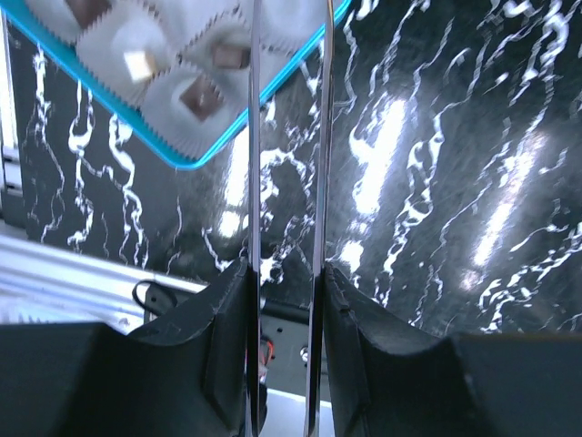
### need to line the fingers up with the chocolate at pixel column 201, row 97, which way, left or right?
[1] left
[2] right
1

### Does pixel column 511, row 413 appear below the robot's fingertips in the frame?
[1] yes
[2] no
1

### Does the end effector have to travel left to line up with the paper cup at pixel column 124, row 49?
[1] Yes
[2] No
1

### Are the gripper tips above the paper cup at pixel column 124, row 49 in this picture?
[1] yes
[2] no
2

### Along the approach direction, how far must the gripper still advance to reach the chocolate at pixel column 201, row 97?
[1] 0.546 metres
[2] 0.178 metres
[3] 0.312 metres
2

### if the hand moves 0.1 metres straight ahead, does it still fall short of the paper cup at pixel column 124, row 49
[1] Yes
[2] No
1

